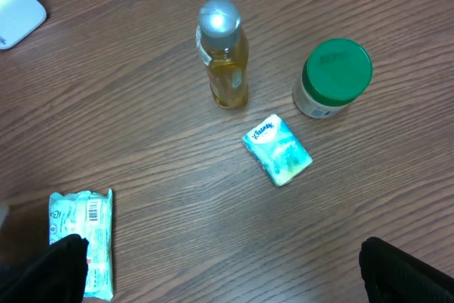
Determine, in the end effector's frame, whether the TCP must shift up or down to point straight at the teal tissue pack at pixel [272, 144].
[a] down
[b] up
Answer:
a
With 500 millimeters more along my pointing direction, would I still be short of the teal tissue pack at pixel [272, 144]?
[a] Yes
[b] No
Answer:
b
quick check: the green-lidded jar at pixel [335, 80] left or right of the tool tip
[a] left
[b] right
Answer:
b
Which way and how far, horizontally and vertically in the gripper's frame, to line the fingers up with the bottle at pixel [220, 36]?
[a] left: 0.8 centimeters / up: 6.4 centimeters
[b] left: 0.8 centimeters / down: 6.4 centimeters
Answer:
a
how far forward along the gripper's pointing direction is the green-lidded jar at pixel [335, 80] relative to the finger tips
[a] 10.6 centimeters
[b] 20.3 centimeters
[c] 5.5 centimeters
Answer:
b
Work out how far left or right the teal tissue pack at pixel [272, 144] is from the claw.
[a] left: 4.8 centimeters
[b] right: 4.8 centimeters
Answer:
b
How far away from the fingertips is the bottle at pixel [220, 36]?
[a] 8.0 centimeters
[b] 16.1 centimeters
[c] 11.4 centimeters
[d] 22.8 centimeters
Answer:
b
